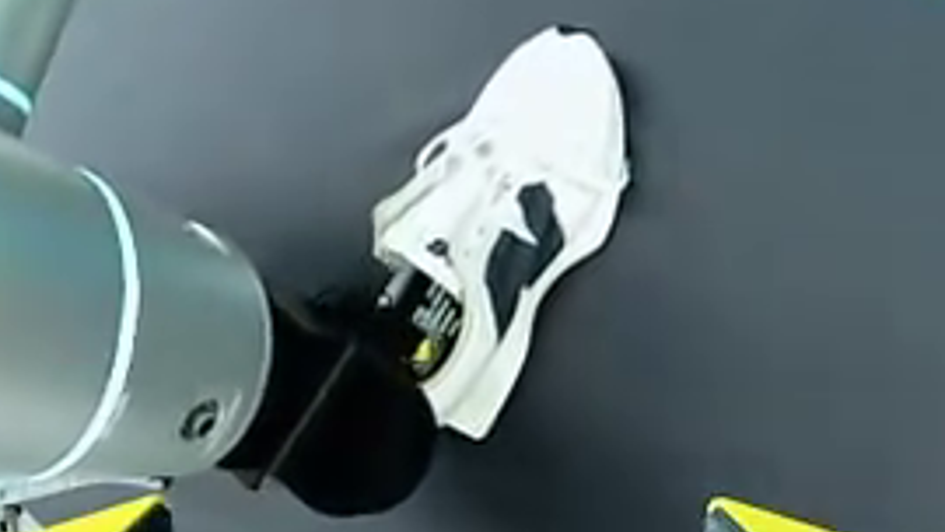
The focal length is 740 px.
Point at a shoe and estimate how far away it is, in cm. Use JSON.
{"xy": [509, 204], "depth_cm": 44.0}
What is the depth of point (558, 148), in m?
0.46
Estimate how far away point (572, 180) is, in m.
0.46
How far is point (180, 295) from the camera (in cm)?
20.5
